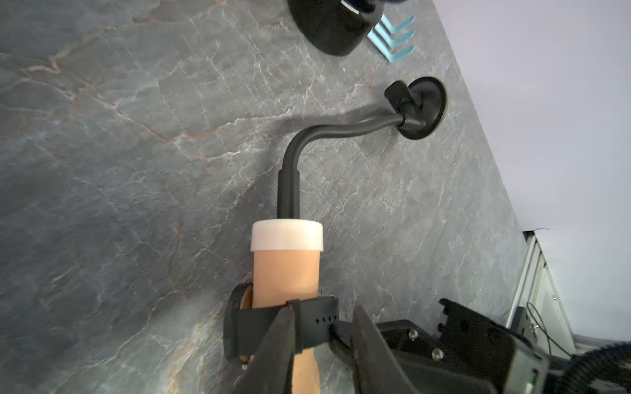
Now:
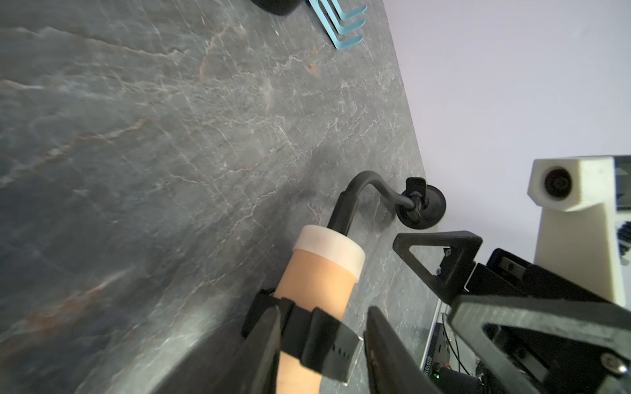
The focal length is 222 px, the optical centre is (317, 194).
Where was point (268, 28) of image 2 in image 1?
[338, 68]
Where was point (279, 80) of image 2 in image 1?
[349, 107]
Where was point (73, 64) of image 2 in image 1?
[248, 135]
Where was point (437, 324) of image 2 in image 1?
[518, 307]
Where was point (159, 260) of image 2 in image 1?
hidden
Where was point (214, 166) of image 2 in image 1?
[317, 180]
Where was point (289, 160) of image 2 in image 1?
[363, 167]
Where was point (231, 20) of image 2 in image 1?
[314, 74]
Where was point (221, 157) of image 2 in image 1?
[320, 173]
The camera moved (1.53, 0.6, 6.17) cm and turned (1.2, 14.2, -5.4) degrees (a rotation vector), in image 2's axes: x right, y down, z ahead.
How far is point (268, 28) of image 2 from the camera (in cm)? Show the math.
In image 1: (338, 68)
Lens distortion: small, but non-square pixels can throw off triangulation
Estimated depth ≈ 19.0 cm
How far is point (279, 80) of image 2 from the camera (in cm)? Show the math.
In image 1: (349, 107)
Lens distortion: small, but non-square pixels can throw off triangulation
Estimated depth ≈ 19.0 cm
